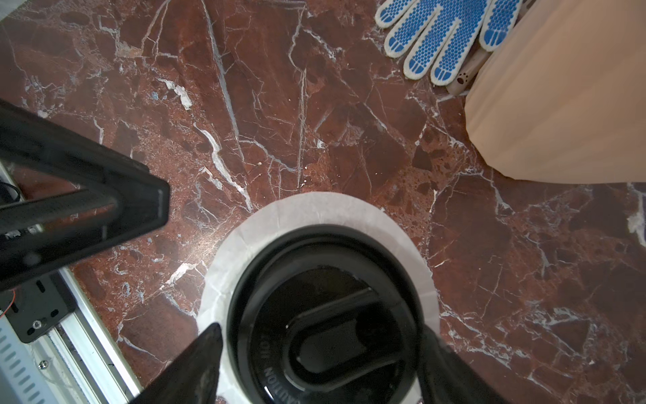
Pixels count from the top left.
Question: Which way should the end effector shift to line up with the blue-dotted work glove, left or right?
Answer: right

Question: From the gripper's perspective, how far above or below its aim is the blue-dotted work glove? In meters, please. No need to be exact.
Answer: up 0.15

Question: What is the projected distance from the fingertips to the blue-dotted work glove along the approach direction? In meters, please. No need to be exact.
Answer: 0.28

